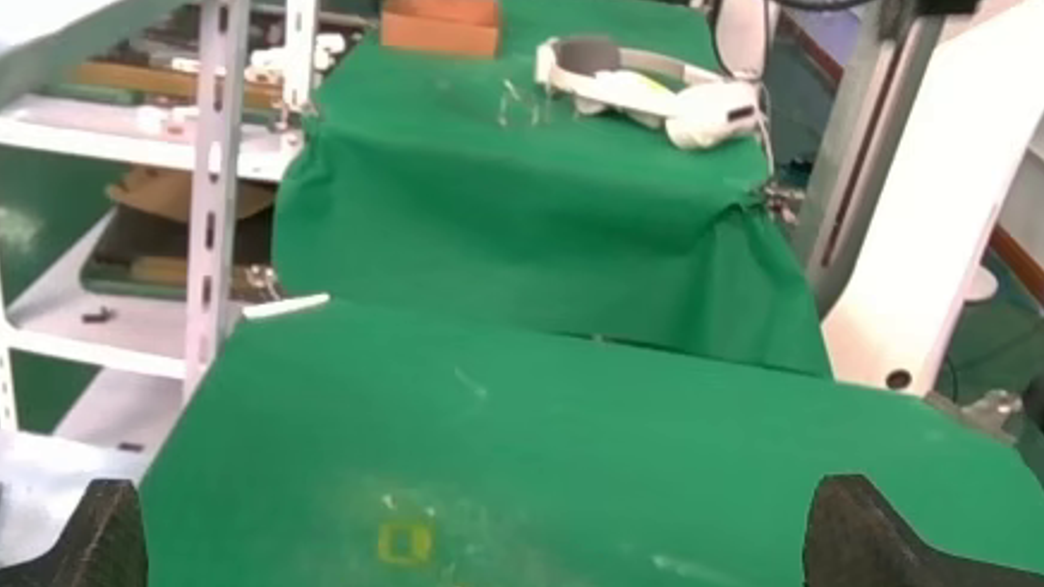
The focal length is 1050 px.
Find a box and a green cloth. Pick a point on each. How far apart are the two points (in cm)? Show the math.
Box: at (436, 20), depth ≈ 151.1 cm
Green cloth: at (563, 226), depth ≈ 126.6 cm
Gap in the image plane ≈ 38.0 cm
Depth gap = 151.1 − 126.6 = 24.5 cm
Straight-line distance = √(gap in the image plane² + depth gap²) = √(38.0² + 24.5²) = 45.2 cm
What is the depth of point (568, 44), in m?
1.354
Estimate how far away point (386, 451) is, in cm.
67.3
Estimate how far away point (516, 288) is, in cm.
130.8
